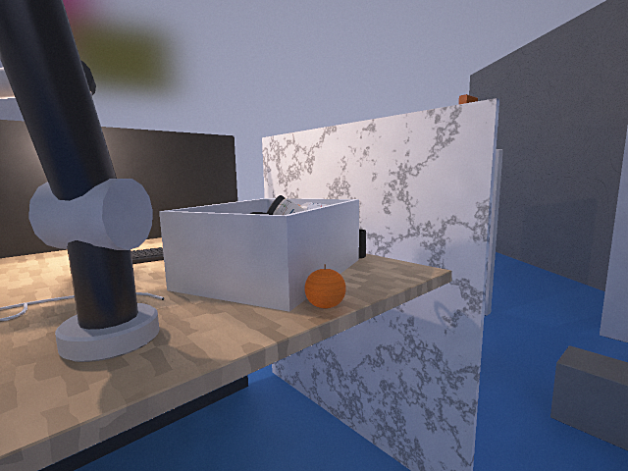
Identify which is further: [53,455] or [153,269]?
[153,269]

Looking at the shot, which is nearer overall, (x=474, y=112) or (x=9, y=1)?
(x=9, y=1)

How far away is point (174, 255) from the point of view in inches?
27.65

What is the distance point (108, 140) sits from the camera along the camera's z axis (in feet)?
3.997

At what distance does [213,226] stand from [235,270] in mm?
94

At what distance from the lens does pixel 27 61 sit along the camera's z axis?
366mm

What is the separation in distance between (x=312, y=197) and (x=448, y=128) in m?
0.631

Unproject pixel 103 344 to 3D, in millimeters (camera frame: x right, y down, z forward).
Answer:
(-276, 143, 446)

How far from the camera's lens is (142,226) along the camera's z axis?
0.493m

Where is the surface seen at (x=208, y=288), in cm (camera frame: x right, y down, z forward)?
(-21.0, 10.6, 67.7)

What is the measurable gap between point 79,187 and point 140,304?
21.5 centimetres

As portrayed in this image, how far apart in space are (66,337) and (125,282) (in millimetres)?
95

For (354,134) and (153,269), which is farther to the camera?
(354,134)

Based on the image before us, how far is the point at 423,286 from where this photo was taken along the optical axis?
0.753 m

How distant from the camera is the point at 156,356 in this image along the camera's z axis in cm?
45.9

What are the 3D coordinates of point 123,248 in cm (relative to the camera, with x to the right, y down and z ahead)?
(-25.5, 1.8, 45.6)

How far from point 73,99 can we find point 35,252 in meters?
0.982

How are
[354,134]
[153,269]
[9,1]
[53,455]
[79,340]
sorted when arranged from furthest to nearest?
[354,134] → [153,269] → [79,340] → [9,1] → [53,455]

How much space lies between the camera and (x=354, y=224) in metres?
0.908

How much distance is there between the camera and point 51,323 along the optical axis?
573mm

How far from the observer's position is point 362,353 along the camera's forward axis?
1.345 metres

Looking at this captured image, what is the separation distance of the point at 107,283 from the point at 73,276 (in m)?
0.045

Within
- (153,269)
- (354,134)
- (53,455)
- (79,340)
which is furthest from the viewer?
(354,134)
